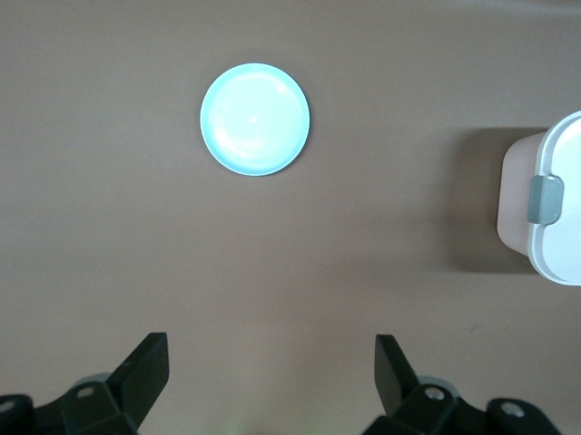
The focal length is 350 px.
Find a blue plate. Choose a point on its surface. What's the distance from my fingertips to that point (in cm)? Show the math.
Where the fingertips would meet: at (271, 354), depth ~ 16.4 cm
Blue plate: at (255, 120), depth ~ 60.4 cm
Ahead = object depth - fingertip depth = 60.4 - 16.4 = 44.0 cm
Right of the fingertips ~ -5.5 cm
Down from the fingertips ~ -23.6 cm
Total distance = sqrt(ahead**2 + right**2 + down**2) = sqrt(44.0**2 + (-5.5)**2 + (-23.6)**2) = 50.2 cm
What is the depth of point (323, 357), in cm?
66.9
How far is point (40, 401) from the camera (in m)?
0.699
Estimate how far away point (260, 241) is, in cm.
64.1
